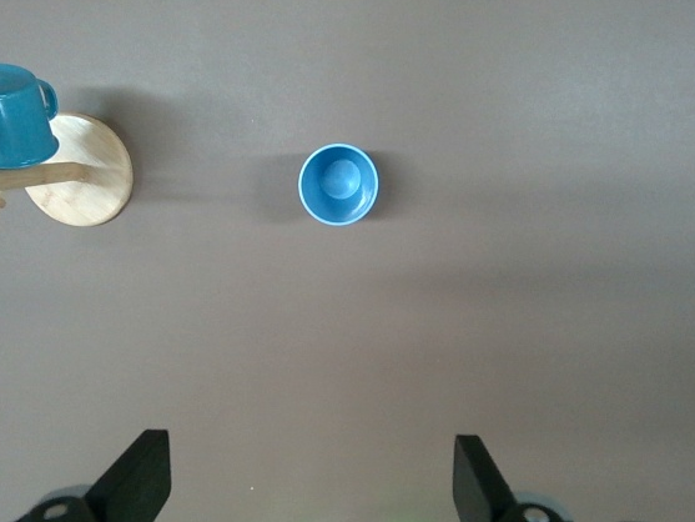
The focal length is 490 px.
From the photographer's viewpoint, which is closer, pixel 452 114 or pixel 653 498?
pixel 452 114

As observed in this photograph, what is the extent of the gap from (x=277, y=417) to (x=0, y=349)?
1.233ft

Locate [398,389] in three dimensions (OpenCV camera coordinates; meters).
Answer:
(0.068, 0.170, 0.636)

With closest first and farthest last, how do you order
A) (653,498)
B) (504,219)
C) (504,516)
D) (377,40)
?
(504,516) < (377,40) < (504,219) < (653,498)

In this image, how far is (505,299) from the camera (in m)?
0.607

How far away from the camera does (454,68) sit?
54.6 centimetres

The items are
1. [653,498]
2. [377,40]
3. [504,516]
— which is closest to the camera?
[504,516]

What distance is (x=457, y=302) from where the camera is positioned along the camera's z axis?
1.997 ft

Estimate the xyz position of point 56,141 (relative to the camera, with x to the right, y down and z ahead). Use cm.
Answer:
(-28.0, -11.5, 46.5)

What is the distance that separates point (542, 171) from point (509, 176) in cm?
3.8

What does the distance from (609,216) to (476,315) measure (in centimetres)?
19.7

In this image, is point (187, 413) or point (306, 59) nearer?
point (306, 59)

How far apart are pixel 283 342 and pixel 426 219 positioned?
23.8cm

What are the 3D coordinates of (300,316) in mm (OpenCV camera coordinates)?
(-60, 71, 613)

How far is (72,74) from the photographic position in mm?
547

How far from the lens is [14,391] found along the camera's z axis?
2.091 feet

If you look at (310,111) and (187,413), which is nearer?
(310,111)

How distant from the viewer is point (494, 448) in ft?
2.155

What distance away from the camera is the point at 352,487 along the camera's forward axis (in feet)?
2.204

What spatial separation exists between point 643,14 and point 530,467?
1.885 ft

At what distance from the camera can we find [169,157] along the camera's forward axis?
1.863 ft

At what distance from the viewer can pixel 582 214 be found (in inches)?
22.96

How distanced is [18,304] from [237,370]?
0.960 ft
